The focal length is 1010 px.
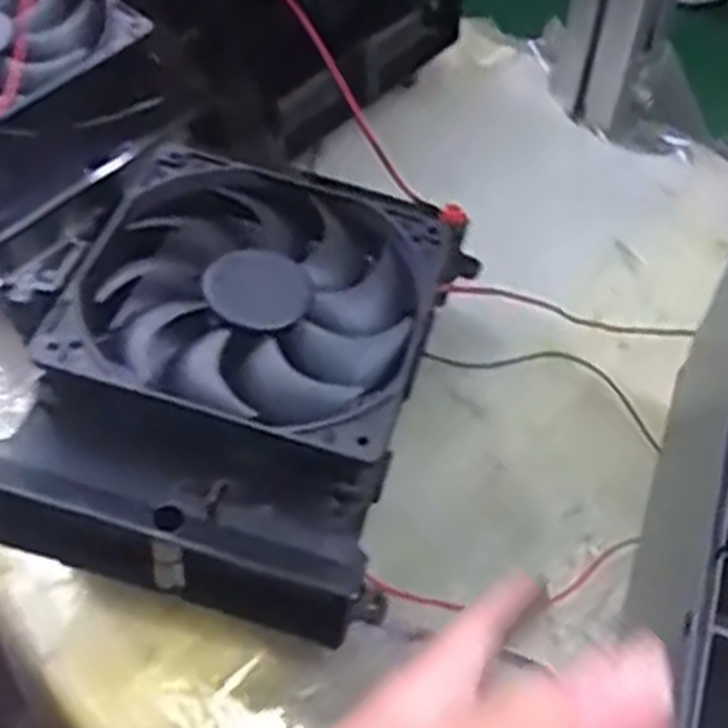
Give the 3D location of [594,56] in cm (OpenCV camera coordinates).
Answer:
(12.1, -16.2, 53.5)

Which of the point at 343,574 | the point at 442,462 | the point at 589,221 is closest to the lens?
the point at 343,574

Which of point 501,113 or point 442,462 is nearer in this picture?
point 442,462

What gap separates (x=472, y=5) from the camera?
2.050 ft

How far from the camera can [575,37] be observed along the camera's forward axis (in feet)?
1.762

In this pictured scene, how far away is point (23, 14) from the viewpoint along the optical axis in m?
0.461

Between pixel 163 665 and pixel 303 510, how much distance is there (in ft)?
0.275

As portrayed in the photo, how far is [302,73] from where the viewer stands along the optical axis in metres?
0.492

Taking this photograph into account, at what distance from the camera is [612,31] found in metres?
0.517

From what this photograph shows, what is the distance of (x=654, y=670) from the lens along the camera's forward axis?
178 millimetres

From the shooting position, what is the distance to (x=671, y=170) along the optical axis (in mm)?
531

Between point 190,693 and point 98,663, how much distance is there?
37 mm

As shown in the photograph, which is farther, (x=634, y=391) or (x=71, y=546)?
(x=634, y=391)

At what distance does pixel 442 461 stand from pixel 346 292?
0.094 meters

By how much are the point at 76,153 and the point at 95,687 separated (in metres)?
0.220

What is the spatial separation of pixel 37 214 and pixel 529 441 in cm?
22.8

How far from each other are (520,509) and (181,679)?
147 mm

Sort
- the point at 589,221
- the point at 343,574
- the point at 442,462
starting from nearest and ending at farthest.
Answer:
the point at 343,574 < the point at 442,462 < the point at 589,221

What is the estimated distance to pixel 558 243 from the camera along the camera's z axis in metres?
0.529

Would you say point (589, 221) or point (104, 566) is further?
point (589, 221)

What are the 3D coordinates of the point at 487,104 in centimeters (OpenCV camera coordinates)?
(7.1, -14.9, 58.4)

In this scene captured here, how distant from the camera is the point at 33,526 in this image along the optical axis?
13.24 inches

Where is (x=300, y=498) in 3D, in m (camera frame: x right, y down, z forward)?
(-0.021, 0.045, 0.336)
